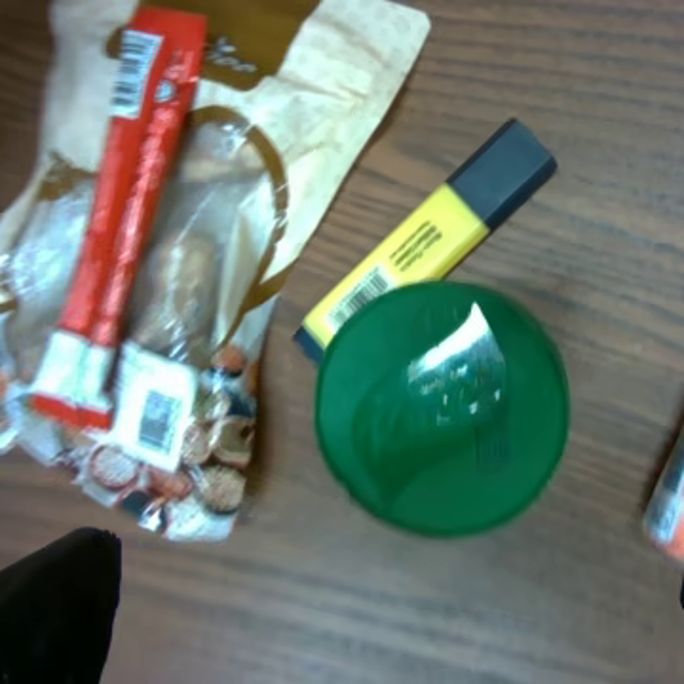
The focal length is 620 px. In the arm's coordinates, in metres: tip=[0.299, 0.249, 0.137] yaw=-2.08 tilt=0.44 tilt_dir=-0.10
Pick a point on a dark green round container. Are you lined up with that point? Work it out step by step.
Dark green round container: pixel (462, 494)
Where the gripper would land: (449, 472)
Error right in the image ≈ 0.003 m
Error up in the image ≈ -0.006 m
Image right, in the arm's axes = (cos(yaw), sin(yaw)) = (cos(-2.08), sin(-2.08)) = (-0.487, -0.873)
Image up, in the arm's axes = (-sin(yaw), cos(yaw)) = (0.873, -0.487)
Move = error right × image right + error up × image up = 0.003 × (-0.487, -0.873) + (-0.006) × (0.873, -0.487) = (-0.007, 0.000) m
Target = tip + move = (0.299, 0.249) + (-0.007, 0.000) = (0.292, 0.249) m
Length of the move = √((-0.007)² + 0.000²) = 0.007 m
Lined up (within 0.02 m)? 0.007 < 0.02, so yes
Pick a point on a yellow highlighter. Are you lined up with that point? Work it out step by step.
Yellow highlighter: pixel (510, 168)
Where the gripper would land: (449, 472)
Error right in the image ≈ 0.013 m
Error up in the image ≈ 0.092 m
Image right, in the arm's axes = (cos(yaw), sin(yaw)) = (cos(-2.08), sin(-2.08)) = (-0.487, -0.873)
Image up, in the arm's axes = (-sin(yaw), cos(yaw)) = (0.873, -0.487)
Move = error right × image right + error up × image up = 0.013 × (-0.487, -0.873) + 0.092 × (0.873, -0.487) = (0.074, -0.056) m
Target = tip + move = (0.299, 0.249) + (0.074, -0.056) = (0.373, 0.193) m
Length of the move = √(0.074² + (-0.056)²) = 0.093 m
Lined up (within 0.02 m)? 0.093 ≥ 0.02, so no
